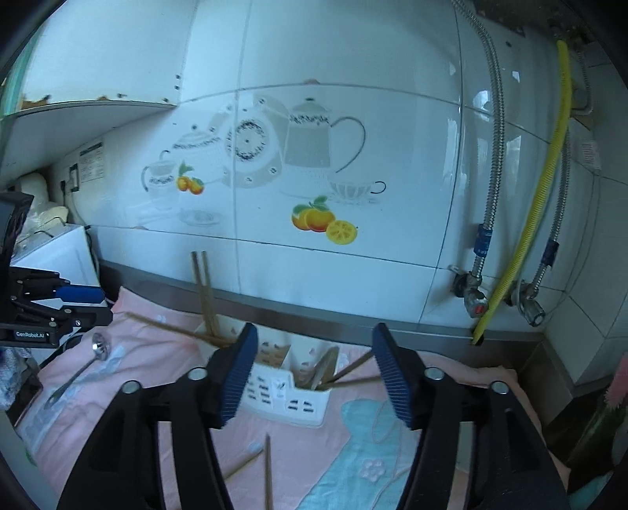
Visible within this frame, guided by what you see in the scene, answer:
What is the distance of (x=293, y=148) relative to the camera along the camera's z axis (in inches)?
12.29

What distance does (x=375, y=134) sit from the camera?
0.281 meters

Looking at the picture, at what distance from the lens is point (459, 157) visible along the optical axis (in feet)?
0.870

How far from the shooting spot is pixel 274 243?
38.2 cm

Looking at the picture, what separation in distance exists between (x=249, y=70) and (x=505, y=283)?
522 mm

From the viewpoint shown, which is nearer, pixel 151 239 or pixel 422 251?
pixel 422 251

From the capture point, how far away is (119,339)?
404mm

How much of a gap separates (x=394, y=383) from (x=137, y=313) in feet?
2.037

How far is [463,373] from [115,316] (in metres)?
0.800

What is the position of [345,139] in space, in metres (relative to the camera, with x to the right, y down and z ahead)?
(0.044, -0.173, 0.293)

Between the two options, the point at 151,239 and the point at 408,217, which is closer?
the point at 408,217

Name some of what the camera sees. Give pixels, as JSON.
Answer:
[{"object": "yellow hose", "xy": [546, 177]}, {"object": "metal spoon", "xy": [100, 347]}]

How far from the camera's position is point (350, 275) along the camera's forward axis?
14.89 inches

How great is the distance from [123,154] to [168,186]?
0.578ft

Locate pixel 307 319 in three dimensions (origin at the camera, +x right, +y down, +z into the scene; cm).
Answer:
(-0.9, 8.8, 40.2)

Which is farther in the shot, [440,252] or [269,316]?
[269,316]

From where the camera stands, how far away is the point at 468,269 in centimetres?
32.5

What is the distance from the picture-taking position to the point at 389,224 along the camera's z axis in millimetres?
331
